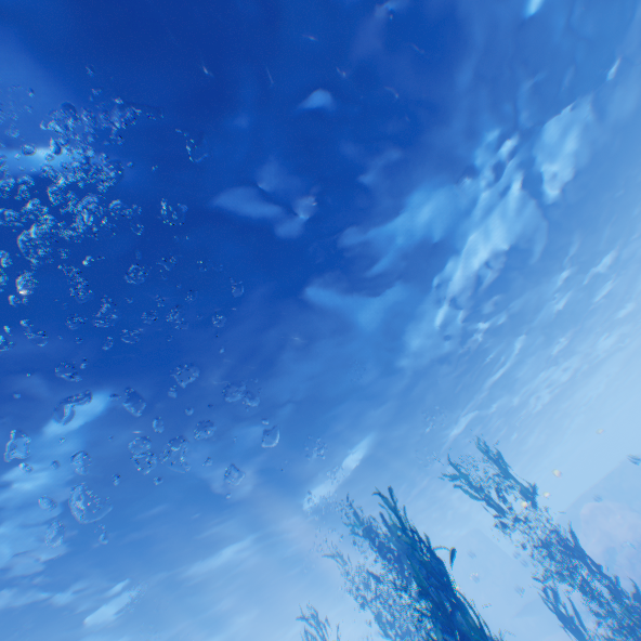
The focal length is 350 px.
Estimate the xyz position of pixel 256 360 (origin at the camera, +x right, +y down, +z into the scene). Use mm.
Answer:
(-1939, 1206, 10461)

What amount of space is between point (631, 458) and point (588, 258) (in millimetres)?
10821

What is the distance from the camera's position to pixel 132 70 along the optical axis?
5648 mm

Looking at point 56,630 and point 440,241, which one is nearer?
point 440,241

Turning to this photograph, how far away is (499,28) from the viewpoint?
332 inches

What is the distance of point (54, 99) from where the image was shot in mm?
5386

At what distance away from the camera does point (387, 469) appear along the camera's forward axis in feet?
68.3

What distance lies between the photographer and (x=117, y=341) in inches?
315

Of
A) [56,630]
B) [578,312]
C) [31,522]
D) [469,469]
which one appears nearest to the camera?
[31,522]

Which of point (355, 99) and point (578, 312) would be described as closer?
point (355, 99)

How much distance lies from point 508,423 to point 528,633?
60.2 ft

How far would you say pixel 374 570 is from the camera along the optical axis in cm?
3441

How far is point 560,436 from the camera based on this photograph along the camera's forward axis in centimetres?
4523

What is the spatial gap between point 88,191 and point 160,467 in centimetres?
849

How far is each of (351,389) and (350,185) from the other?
808cm

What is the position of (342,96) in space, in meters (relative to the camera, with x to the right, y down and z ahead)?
(0.48, -4.76, 7.49)

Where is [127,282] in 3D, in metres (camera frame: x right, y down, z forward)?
(-4.08, -0.80, 7.38)

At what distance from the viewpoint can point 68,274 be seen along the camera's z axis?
6.76 m

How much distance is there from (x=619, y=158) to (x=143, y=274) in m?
18.5

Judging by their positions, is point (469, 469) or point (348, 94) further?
point (469, 469)

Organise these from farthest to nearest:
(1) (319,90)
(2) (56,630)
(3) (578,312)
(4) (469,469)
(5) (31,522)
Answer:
(4) (469,469) → (3) (578,312) → (2) (56,630) → (5) (31,522) → (1) (319,90)

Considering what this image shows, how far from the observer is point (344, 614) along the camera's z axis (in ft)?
131

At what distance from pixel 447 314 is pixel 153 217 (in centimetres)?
1159
